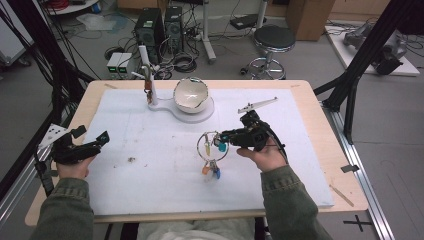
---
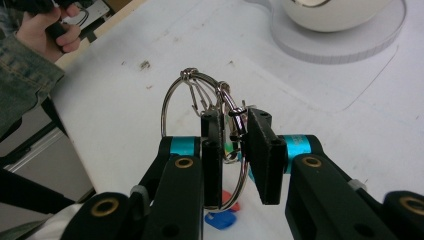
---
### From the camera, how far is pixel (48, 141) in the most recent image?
Approximately 133.6 centimeters

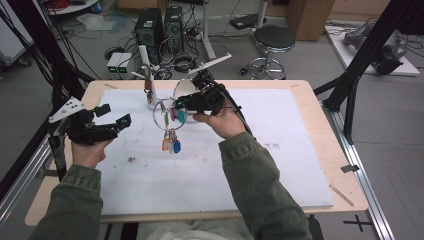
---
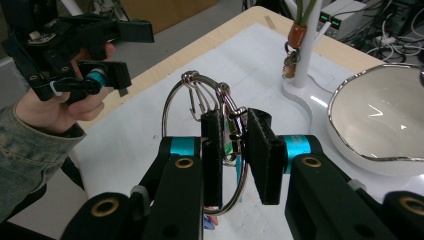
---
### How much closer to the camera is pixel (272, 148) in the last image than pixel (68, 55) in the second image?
39.7 centimeters

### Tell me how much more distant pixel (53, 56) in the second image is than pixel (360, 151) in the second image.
Approximately 14.4 centimeters

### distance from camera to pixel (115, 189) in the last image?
Approximately 35.9 centimeters

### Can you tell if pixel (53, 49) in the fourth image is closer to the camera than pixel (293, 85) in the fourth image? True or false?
True

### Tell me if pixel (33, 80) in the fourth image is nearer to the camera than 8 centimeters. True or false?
False

